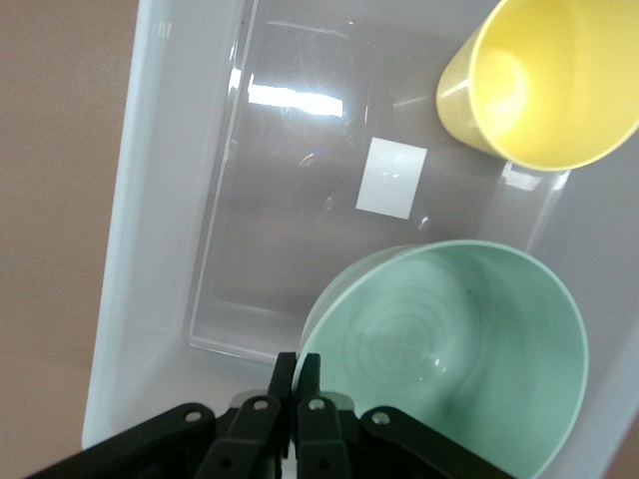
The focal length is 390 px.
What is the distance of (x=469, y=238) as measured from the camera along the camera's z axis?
0.846 ft

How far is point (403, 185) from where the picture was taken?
24.9 cm

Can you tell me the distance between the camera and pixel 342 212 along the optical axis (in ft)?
0.832

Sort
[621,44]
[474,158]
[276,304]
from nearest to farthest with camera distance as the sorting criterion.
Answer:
[621,44] < [474,158] < [276,304]

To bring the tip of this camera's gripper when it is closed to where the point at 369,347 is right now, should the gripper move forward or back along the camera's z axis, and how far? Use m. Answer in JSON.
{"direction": "forward", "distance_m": 0.035}

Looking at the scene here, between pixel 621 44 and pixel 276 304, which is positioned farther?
pixel 276 304

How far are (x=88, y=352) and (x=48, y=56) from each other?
0.197 metres

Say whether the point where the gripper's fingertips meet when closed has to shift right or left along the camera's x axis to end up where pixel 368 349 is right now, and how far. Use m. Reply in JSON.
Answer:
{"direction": "right", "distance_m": 0.034}

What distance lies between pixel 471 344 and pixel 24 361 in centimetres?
30.6

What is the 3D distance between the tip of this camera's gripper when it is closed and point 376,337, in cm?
5.3

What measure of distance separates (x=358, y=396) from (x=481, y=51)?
0.682 ft

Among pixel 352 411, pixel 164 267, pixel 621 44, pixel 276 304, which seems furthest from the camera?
pixel 276 304

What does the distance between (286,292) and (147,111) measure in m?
0.149

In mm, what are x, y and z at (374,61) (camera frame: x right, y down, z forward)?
(31, -110, 232)

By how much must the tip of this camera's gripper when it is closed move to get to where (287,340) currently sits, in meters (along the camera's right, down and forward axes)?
(-0.015, 0.007, 0.112)

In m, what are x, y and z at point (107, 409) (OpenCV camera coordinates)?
(-0.104, 0.080, 0.186)

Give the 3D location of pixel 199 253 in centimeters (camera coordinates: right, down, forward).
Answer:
(-8.3, 0.7, 26.1)

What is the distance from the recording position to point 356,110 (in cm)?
23.8

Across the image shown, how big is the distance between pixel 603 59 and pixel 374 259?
0.462ft

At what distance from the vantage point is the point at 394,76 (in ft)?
0.767

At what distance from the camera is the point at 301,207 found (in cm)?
25.3

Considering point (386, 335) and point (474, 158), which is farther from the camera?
point (474, 158)

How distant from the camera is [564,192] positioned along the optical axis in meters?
0.249

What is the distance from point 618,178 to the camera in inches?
8.44

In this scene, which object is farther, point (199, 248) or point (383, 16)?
point (199, 248)

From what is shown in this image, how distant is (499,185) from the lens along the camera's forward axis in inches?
9.83

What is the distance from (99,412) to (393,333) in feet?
0.483
